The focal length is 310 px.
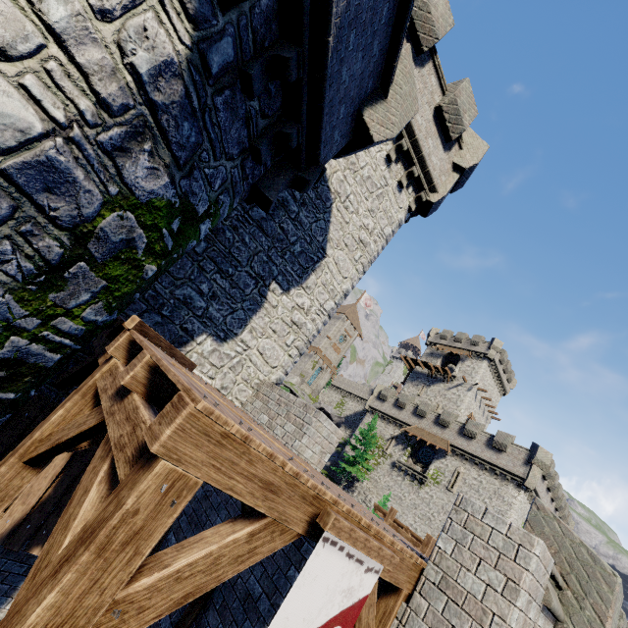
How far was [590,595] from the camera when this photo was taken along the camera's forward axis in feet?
15.0

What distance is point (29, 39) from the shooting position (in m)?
2.41

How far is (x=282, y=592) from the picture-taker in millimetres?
4711

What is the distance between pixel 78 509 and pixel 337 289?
838 centimetres

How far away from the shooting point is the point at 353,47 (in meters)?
4.86

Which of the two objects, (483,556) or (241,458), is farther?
(483,556)

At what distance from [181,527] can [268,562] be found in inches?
103

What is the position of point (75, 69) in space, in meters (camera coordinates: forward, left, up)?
(2.66, 2.02, 2.07)

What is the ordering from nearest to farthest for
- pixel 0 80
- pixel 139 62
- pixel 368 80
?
1. pixel 0 80
2. pixel 139 62
3. pixel 368 80

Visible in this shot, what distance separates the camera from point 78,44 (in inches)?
103

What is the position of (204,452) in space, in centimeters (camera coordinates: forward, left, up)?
(204, 71, -90)

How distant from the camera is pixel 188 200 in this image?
4.50 metres

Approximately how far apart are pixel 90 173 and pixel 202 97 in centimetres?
158

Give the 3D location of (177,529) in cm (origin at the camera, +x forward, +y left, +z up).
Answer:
(669, 292, -459)

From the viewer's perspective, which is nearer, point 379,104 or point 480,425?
point 379,104

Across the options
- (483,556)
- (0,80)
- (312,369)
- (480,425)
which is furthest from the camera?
(312,369)

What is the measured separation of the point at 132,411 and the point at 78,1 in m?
3.39

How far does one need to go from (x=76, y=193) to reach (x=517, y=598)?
6.27 meters

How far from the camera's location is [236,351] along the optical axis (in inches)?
320

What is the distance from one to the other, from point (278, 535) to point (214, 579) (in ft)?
1.75

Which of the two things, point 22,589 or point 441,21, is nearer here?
point 22,589

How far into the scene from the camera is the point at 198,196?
461 centimetres

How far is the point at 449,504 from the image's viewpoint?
31.4 metres
